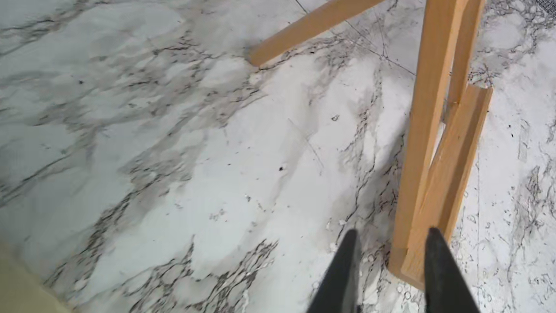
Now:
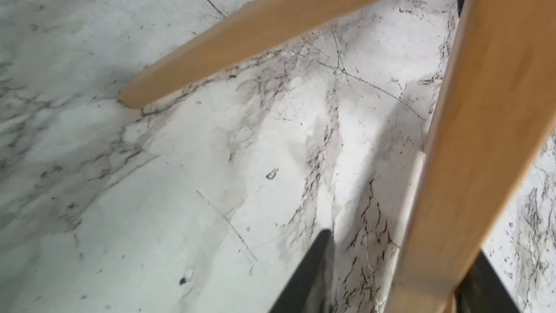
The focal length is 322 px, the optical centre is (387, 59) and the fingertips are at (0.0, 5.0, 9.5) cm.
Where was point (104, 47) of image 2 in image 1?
[238, 26]
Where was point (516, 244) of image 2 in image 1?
[516, 202]
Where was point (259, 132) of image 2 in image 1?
[328, 90]
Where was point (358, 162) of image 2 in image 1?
[394, 121]
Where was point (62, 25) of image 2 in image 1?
[216, 11]
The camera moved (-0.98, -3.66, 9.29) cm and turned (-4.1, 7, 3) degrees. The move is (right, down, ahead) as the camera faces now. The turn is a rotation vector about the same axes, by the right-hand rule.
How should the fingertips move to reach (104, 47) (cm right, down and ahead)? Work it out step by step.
Match in image 1: (238, 26)
Lens distortion: small
With the camera's turn undone = (238, 26) rotated by (4.1, -7, -3) degrees = (183, 9)
Disparity in x = 183 - 104 = 79 px
Pixels from centre = 183 - 387 = -204 px
Depth = (focal length * move right - pixels from centre * move ahead) / disparity = (322 * (-0.98) - (-204) * 9.29) / 79 = (-315.56 - (-1895.16)) / 79 = 1579.6 / 79 = 20.0 cm
Right of the camera = (x - centre x) * depth / focal length = (104 - 387) * 20.0 / 322 = -17.6 cm
Down from the camera = (y - centre y) * depth / focal length = (47 - 59) * 20.0 / 322 = -0.7 cm
From the fingertips = (right, down, depth) - fingertips = (-17.6, -0.7, 20.0) - (0.0, 5.0, 9.5) = (-17.6, -5.7, 10.5) cm
Is that point where the fingertips would close? no
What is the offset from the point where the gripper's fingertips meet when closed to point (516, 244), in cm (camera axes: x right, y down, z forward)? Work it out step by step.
Match in image 1: (516, 202)
Lens distortion: small
With the camera's turn undone = (516, 202) rotated by (4.1, -7, -3) degrees = (476, 165)
Disparity in y = 165 - 244 = -79 px
Pixels from centre = 165 - 59 = 106 px
Depth = (focal length * move down - pixels from centre * move ahead) / disparity = (322 * (-3.66) - 106 * 9.29) / (-79) = (-1178.52 - 984.74) / (-79) = -2163.26 / (-79) = 27.4 cm
Right of the camera: about 10.9 cm
Down from the camera: about 14.7 cm
From the fingertips = (right, down, depth) - fingertips = (10.9, 14.7, 27.4) - (0.0, 5.0, 9.5) = (10.9, 9.7, 17.9) cm
Is that point where the fingertips would close? no
